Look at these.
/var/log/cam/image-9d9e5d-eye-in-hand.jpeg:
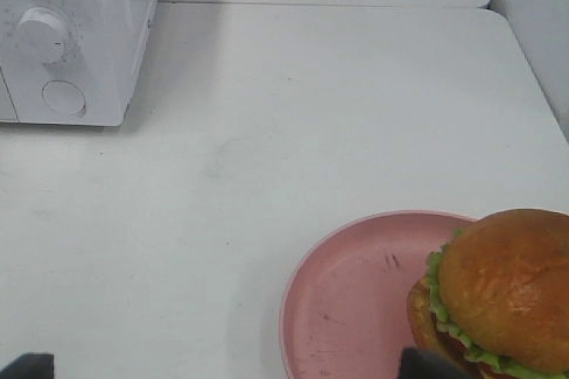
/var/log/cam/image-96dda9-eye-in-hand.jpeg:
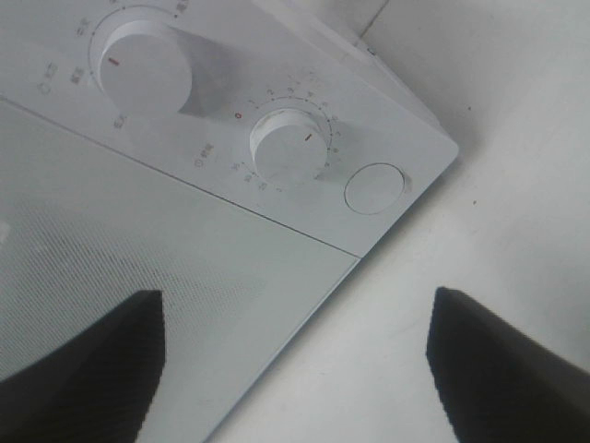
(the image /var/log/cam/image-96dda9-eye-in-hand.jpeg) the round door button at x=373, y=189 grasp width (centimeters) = 3
